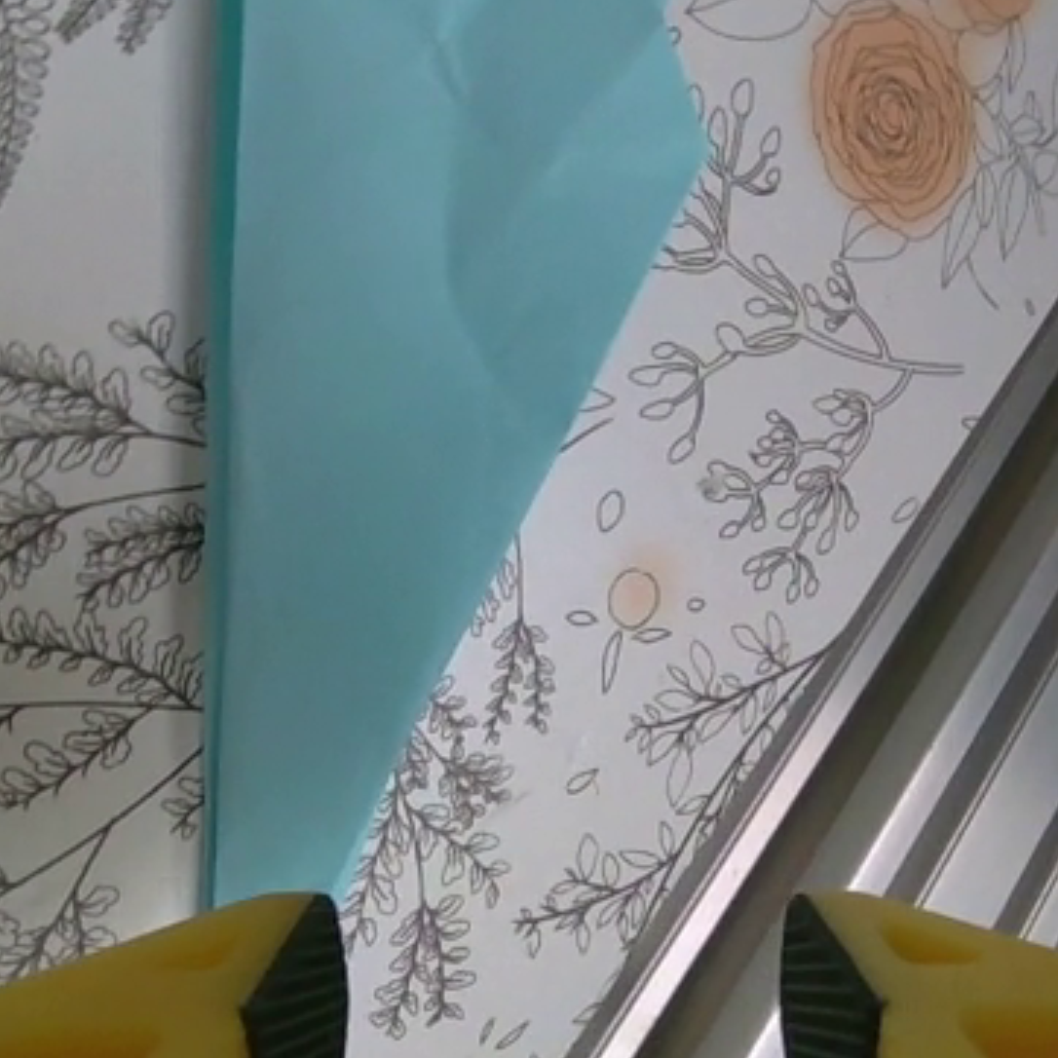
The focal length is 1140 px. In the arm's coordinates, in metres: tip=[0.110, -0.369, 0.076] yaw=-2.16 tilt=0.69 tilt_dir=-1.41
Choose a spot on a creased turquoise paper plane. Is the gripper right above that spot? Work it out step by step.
Creased turquoise paper plane: at (463, 147)
Spot straight below the gripper: (317, 796)
Error right in the image ≈ 0.020 m
Error up in the image ≈ 0.085 m
Image right, in the arm's axes = (cos(yaw), sin(yaw)) = (cos(-2.16), sin(-2.16)) = (-0.556, -0.831)
Image up, in the arm's axes = (-sin(yaw), cos(yaw)) = (0.831, -0.556)
Move = error right * image right + error up * image up = 0.020 * (-0.556, -0.831) + 0.085 * (0.831, -0.556) = (0.060, -0.064) m
New position = tip + move = (0.110, -0.369) + (0.060, -0.064) = (0.170, -0.433) m
Length of the move = sqrt(0.060^2 + (-0.064)^2) = 0.088 m
Lined up (within 0.02 m)? 0.088 >= 0.02, so no
